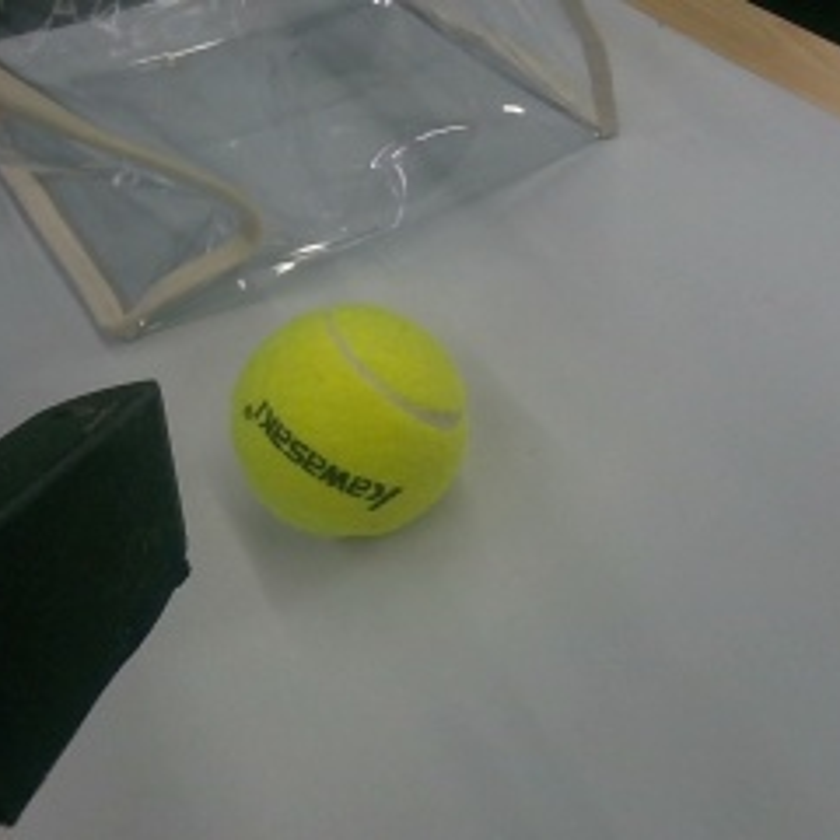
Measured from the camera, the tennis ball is 8 inches away.
